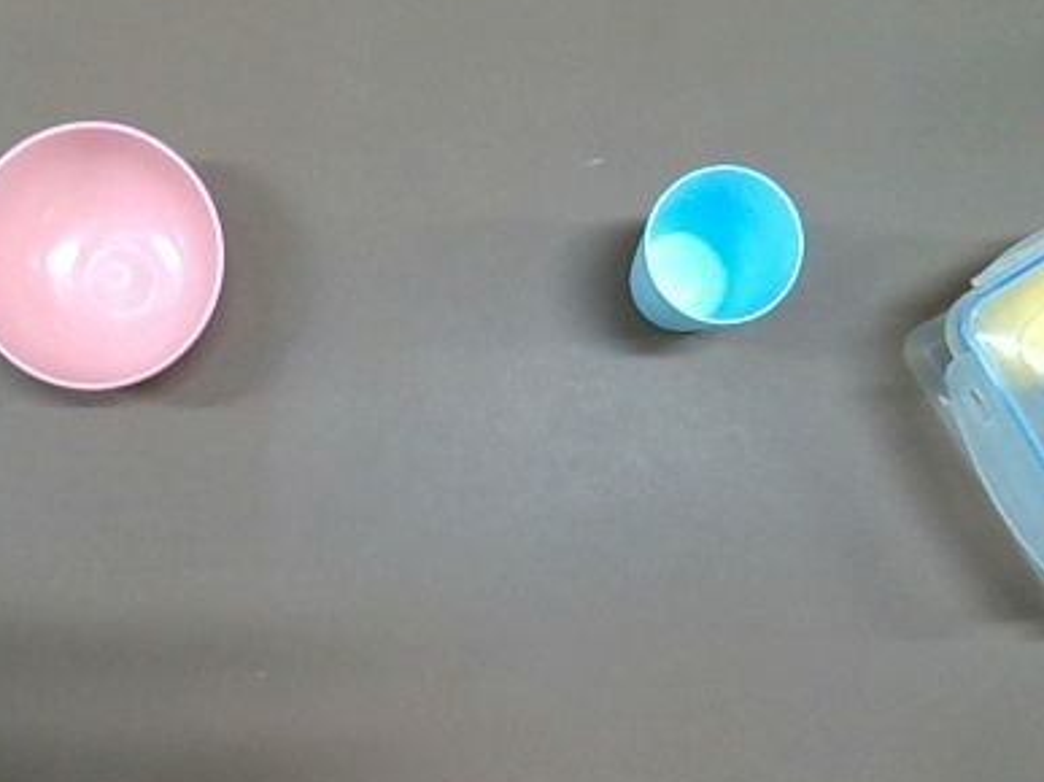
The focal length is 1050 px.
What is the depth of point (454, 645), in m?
0.584
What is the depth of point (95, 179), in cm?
55.1
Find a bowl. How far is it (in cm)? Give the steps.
Location: (90, 254)
Opposite edges: (90, 122), (90, 389)
Size in pixels = 389 - 122 = 267 px
Real size ≈ 13.6 cm
Depth = focal length * real size / size in pixels = 1050 * 13.6 / 267 = 53.5 cm
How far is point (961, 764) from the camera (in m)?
0.588
